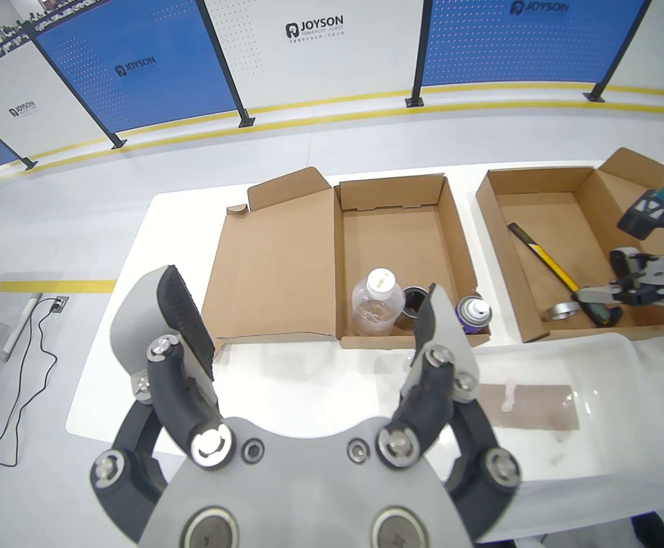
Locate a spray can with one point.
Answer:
(475, 313)

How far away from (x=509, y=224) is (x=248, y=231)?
535mm

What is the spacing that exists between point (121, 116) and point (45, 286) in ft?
5.742

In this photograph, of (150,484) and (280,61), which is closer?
(150,484)

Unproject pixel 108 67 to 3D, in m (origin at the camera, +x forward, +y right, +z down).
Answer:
(1.875, -1.714, -1.746)

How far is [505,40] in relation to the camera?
158.1 cm

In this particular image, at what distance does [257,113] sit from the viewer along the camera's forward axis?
89.20 inches

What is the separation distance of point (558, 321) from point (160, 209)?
89.6cm

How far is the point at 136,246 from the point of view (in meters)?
0.612

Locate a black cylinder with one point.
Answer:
(415, 305)

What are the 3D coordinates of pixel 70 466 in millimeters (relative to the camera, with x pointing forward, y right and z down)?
(1077, -1193, 927)

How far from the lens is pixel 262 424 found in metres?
0.391

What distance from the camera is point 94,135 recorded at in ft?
8.026

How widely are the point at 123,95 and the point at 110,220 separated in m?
1.235

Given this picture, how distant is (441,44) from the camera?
165.4cm

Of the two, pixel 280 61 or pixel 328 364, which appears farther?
pixel 280 61

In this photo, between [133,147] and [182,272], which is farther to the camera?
[133,147]

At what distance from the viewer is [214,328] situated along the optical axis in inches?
18.10

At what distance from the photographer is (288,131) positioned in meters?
2.108

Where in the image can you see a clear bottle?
(377, 302)
